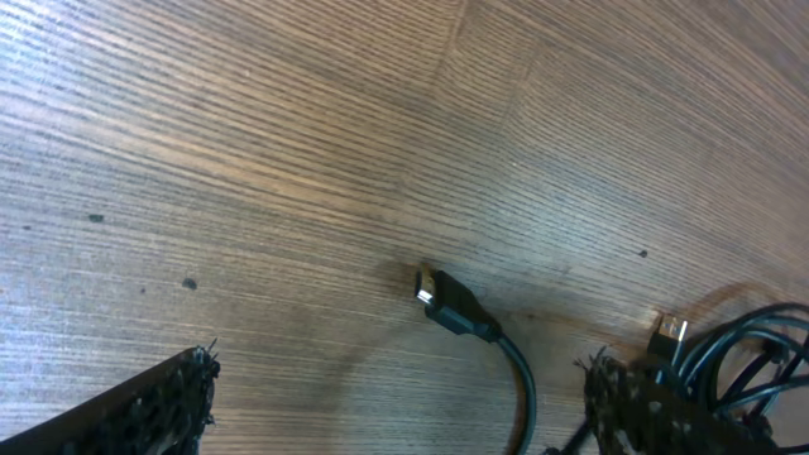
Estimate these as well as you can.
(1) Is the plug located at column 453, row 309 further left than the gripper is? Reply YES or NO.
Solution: NO
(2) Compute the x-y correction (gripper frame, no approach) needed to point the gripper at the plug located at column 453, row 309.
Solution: 20 mm to the right, 31 mm down
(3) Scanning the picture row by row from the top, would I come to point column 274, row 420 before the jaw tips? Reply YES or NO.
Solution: NO
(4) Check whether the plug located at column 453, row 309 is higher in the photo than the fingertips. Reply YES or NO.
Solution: YES
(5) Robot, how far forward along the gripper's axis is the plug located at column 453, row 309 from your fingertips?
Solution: 66 mm
